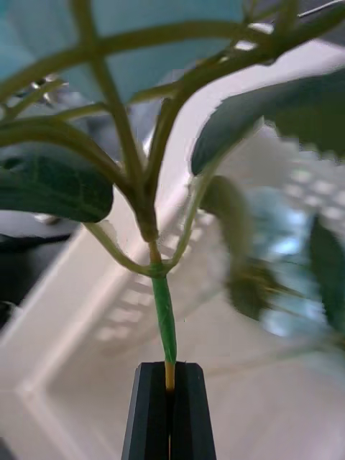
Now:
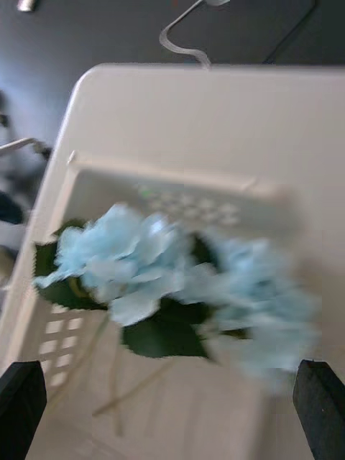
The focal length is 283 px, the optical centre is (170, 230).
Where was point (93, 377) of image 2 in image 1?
[159, 346]
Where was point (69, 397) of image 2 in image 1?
[128, 356]
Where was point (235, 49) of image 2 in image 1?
out of view
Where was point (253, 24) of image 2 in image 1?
out of view
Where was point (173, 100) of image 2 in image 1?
out of view
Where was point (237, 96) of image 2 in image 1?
out of view
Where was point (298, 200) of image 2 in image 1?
out of view
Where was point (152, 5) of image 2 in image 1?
out of view
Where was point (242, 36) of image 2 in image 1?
out of view
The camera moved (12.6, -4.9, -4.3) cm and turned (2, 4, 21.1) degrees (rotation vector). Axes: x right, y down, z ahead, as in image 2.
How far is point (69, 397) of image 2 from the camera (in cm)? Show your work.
Same point in image 1: (128, 356)
Lens distortion: too large to triangulate
Estimated depth: about 38.6 cm
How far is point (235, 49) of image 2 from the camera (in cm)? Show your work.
Same point in image 1: out of view, so can't triangulate
Estimated depth: about 119.0 cm
